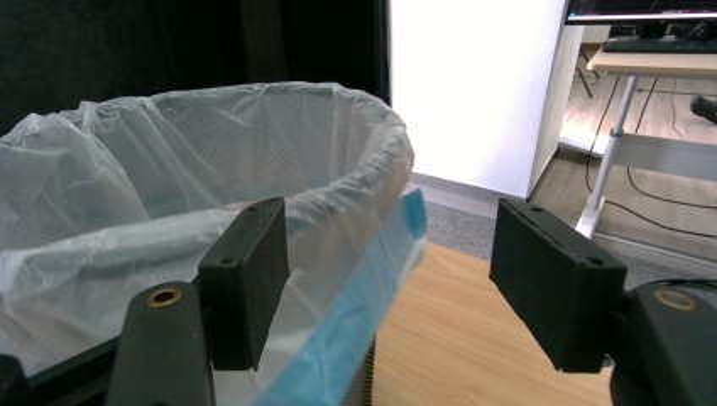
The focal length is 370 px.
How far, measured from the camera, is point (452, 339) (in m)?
0.400

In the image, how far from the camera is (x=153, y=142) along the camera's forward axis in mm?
287

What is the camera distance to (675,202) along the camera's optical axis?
1.722 m

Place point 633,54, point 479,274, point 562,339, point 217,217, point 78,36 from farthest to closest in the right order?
point 633,54, point 78,36, point 479,274, point 217,217, point 562,339

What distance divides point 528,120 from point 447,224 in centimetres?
56.3

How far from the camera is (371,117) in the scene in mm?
227

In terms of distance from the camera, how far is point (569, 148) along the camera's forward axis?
2.210 metres

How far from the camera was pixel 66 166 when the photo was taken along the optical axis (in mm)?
240

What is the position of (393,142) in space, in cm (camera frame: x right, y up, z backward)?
(1.7, 2.9, -18.0)

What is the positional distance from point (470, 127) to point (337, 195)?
168.4 cm

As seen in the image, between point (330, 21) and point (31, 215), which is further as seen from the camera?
point (330, 21)

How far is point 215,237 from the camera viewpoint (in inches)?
4.46

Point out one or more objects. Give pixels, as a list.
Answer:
- folded-down clear bag liner [171, 170]

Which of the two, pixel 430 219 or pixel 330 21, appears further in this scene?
pixel 430 219

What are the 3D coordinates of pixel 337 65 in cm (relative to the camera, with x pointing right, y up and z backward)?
(-8.2, 55.1, -147.3)

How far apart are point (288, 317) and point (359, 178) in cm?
6.0

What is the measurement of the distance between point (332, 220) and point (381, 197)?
0.031 metres

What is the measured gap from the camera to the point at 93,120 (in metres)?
0.261
